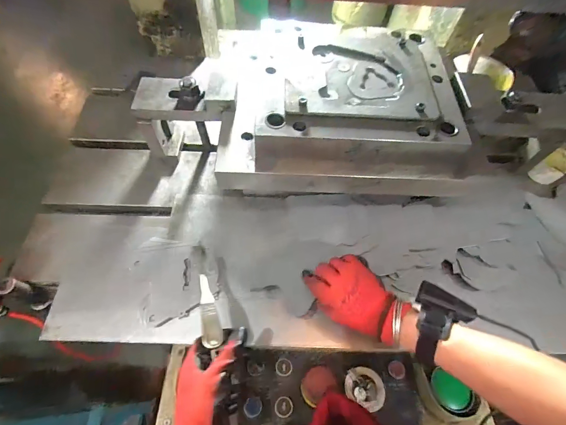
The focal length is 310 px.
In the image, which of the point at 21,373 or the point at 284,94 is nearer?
the point at 284,94

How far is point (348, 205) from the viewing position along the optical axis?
1.879 feet

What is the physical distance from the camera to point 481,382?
32.5cm

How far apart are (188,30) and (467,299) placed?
0.825 m

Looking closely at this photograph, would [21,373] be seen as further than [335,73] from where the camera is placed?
Yes

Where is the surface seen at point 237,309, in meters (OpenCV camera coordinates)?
(-0.075, 0.160, 0.512)

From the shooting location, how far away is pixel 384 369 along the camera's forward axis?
55.0 centimetres

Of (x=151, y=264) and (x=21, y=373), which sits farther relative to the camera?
(x=21, y=373)

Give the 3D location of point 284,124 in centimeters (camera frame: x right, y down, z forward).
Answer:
(0.2, -12.9, 45.3)

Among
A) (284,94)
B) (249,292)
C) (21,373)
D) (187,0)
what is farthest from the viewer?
(21,373)

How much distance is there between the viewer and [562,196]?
64.7cm

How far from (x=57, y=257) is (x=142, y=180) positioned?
19.9 cm

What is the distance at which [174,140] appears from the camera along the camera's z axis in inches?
25.70

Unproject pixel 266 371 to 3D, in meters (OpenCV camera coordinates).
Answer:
(-0.029, 0.273, 0.534)

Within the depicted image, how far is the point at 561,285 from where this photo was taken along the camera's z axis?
0.562m

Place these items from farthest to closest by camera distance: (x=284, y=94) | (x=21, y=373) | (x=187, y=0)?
(x=21, y=373) → (x=187, y=0) → (x=284, y=94)

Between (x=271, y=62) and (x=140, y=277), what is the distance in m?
0.424

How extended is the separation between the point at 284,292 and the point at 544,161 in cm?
61.2

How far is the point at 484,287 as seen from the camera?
544 millimetres

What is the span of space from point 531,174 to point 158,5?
35.09 inches

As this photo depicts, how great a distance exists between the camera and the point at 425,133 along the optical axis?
18.11 inches

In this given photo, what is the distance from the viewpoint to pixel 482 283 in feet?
1.772

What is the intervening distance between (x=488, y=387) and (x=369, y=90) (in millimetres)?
425
